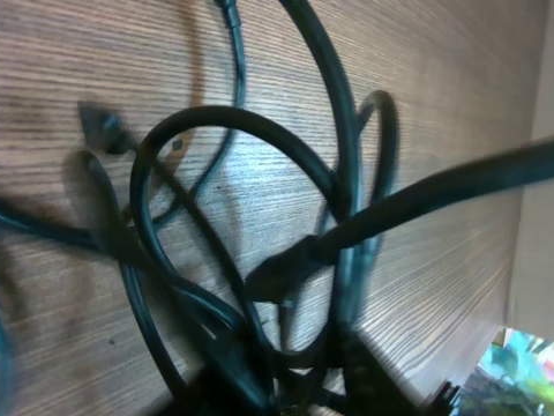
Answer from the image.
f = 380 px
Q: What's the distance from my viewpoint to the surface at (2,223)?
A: roughly 13.1 centimetres
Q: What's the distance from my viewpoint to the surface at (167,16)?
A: roughly 16.1 centimetres
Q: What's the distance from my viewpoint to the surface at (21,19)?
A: roughly 12.7 centimetres
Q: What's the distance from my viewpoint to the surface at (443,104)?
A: roughly 38.5 centimetres
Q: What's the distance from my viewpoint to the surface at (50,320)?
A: roughly 14.6 centimetres
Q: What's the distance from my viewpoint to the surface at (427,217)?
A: roughly 39.5 centimetres
